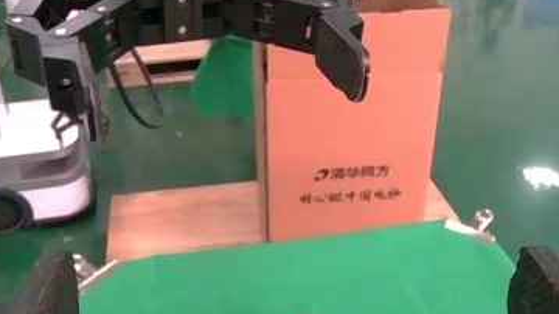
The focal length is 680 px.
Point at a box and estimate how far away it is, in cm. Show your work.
Position in the image: (343, 150)
Edge pixels: (263, 108), (437, 108)
Apparent size = 437 - 263 = 174 px
True size ≈ 41.2 cm
Depth = focal length · true size / apparent size = 680 · 41.2 / 174 = 161.0 cm
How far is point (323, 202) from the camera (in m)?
1.735
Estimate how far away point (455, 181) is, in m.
2.318
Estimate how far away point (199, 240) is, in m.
2.177
